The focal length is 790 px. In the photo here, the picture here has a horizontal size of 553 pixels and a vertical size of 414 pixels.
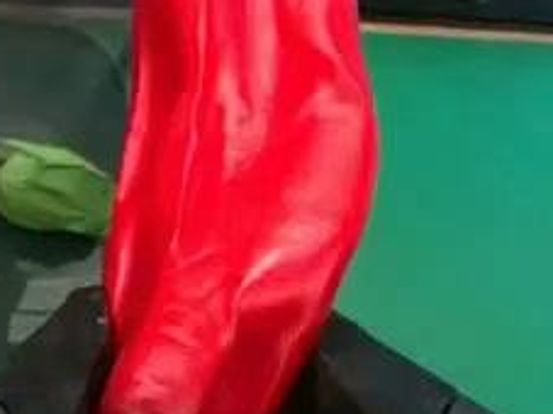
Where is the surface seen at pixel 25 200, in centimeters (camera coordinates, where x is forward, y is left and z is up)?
(19.8, 6.5, 0.1)

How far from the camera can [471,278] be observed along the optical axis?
305 mm

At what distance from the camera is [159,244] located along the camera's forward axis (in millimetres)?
87

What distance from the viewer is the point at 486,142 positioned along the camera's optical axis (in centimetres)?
34.5

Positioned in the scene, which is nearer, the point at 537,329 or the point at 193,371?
the point at 193,371

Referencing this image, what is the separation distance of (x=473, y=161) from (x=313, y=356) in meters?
0.26

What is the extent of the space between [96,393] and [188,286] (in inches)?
0.59

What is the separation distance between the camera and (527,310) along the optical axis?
1.028ft

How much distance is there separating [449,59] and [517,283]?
0.10 m

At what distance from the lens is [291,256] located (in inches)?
3.41

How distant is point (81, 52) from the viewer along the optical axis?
24.7 cm

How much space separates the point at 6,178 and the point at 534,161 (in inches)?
9.28

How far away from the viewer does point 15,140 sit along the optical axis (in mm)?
220

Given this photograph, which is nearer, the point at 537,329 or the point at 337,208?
the point at 337,208

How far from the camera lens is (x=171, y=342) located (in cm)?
8.3

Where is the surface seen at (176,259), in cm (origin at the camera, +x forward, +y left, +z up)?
(8.5, 1.1, -0.6)

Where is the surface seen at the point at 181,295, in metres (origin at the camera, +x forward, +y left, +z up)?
(0.084, 0.010, -0.009)

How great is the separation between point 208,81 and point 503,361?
229 millimetres

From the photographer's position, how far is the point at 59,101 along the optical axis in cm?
23.4
